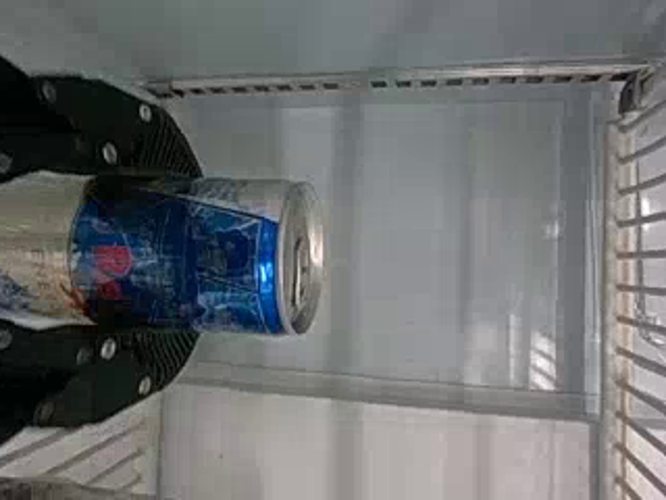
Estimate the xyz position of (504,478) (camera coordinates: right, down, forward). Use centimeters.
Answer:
(9.8, 13.0, 25.3)

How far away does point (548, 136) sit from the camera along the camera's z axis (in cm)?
26.4

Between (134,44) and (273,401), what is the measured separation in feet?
0.707

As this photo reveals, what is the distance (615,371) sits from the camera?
23.5cm

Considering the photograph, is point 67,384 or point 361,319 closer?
point 67,384

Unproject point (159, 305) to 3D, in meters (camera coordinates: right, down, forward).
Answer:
(-0.052, 0.017, 0.137)

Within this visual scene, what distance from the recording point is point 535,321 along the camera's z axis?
0.267 metres

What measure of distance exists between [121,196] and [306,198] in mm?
57

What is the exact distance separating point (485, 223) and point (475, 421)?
117mm

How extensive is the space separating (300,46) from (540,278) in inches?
7.41

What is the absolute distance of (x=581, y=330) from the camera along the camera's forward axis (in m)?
0.262

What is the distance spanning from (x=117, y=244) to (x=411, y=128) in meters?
0.200

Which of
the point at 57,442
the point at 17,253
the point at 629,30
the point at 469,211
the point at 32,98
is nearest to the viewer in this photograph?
the point at 32,98

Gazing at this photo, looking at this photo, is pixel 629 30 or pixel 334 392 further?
pixel 334 392

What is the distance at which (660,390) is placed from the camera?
0.210 meters

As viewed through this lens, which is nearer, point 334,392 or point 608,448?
point 608,448

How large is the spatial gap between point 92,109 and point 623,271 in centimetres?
24.9

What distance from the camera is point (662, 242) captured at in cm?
21.9

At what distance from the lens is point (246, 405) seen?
0.288 metres

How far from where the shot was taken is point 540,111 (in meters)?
0.265

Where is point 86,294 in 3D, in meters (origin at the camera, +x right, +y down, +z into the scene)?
(-0.075, 0.014, 0.139)

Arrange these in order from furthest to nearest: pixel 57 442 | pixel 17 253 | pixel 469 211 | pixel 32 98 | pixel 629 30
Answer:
pixel 469 211 > pixel 57 442 > pixel 629 30 > pixel 17 253 > pixel 32 98

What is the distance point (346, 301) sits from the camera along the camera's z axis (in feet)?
0.953
